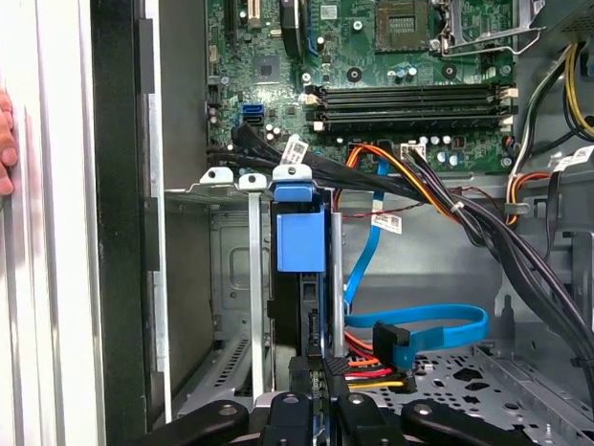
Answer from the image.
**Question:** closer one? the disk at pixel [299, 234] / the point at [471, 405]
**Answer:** The disk at pixel [299, 234] is in front.

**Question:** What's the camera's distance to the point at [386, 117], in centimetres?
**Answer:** The point at [386, 117] sits about 29.5 cm away.

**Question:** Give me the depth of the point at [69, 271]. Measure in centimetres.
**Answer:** Somewhere near 34.3 cm.

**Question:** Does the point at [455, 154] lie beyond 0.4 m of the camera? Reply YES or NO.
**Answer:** NO.

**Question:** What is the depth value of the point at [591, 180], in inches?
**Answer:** About 8.5 in.

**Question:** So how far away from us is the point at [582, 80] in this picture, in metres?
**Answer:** Looks like 0.309 m.

